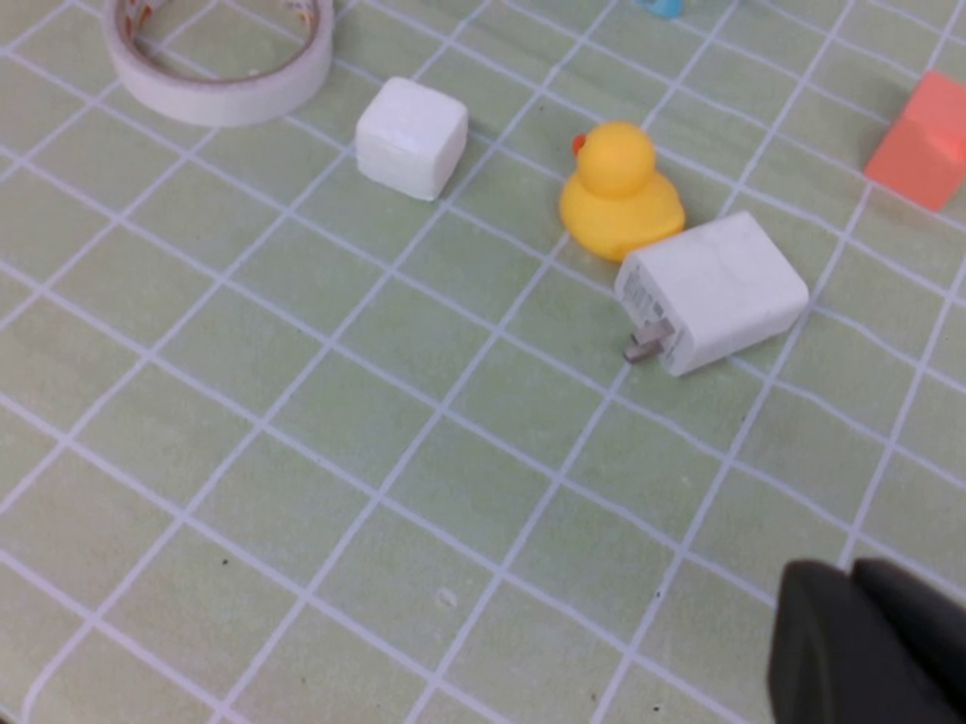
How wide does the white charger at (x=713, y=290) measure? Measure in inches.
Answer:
2.4 inches
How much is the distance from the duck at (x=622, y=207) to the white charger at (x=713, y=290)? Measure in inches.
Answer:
2.0 inches
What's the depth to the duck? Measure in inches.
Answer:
14.4 inches
